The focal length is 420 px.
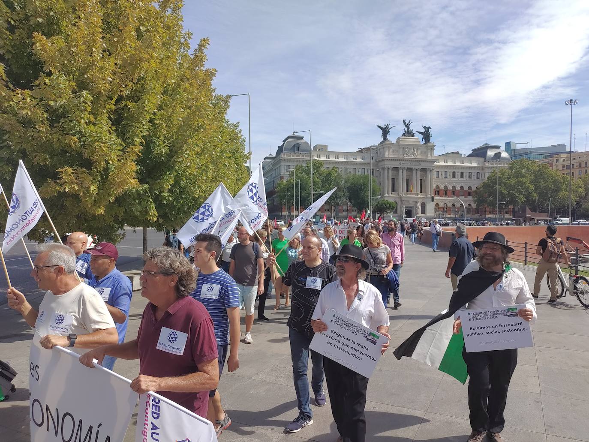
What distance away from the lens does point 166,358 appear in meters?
2.36

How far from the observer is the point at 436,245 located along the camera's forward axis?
78.4 ft

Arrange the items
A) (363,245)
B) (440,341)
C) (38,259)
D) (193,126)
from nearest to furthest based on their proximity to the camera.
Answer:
(38,259), (440,341), (193,126), (363,245)

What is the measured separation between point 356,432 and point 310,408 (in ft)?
2.88

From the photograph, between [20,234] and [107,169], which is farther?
[107,169]

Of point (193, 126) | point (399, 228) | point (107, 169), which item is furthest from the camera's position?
point (399, 228)

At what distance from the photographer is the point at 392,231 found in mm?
9633

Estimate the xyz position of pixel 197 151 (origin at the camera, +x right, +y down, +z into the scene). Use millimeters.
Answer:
(-2003, -1433, 8664)

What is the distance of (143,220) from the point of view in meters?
8.41

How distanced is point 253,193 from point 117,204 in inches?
113

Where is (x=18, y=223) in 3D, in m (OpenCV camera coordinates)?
(-3.13, 0.03, 4.77)

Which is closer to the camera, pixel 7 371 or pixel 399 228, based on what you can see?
pixel 7 371

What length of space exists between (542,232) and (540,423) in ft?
136

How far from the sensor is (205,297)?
3.61 meters

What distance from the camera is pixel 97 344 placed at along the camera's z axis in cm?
309

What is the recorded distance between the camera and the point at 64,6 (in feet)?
22.4

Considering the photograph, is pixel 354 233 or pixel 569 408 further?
pixel 354 233

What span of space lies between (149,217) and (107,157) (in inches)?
61.4

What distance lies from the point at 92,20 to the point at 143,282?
606 cm

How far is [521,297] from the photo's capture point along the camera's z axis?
3.58 m

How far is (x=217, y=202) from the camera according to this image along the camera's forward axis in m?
6.25

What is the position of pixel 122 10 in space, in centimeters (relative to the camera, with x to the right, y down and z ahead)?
(-311, -381, 762)

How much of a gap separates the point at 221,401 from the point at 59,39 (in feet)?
19.2
